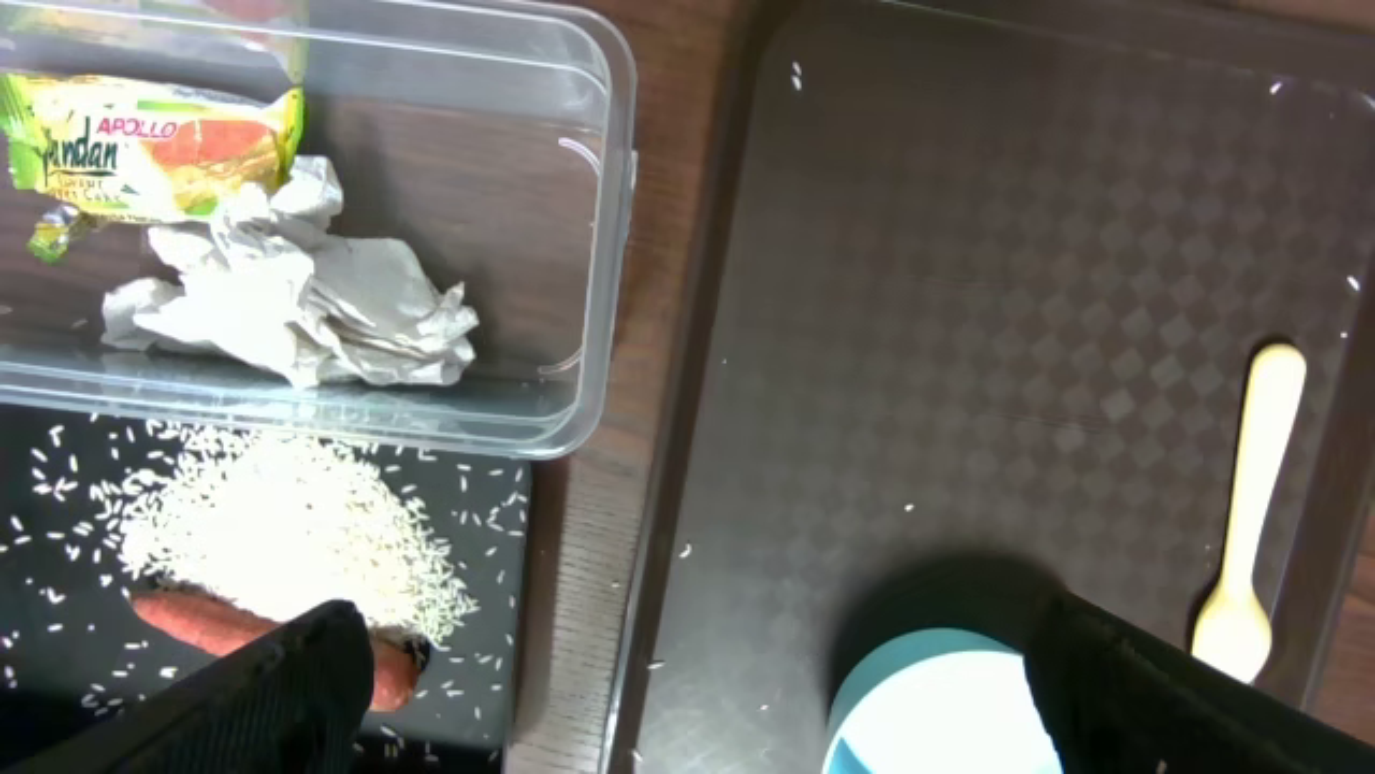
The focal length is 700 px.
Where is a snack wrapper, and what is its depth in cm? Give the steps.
Pixel: (136, 149)
Endpoints: (148, 221), (151, 84)
Size in pixels = √((151 − 148)² + (221 − 84)²) = 137 px
True size ≈ 5.5 cm
Depth = focal length × true size / size in pixels = 700 × 5.5 / 137 = 28.1 cm
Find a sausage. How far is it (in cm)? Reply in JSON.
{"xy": [198, 620], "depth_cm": 30.9}
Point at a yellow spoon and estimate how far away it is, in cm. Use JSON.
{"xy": [1229, 631], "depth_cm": 30.6}
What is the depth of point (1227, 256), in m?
0.298
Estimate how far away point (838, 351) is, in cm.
30.4
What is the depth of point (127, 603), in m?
0.316
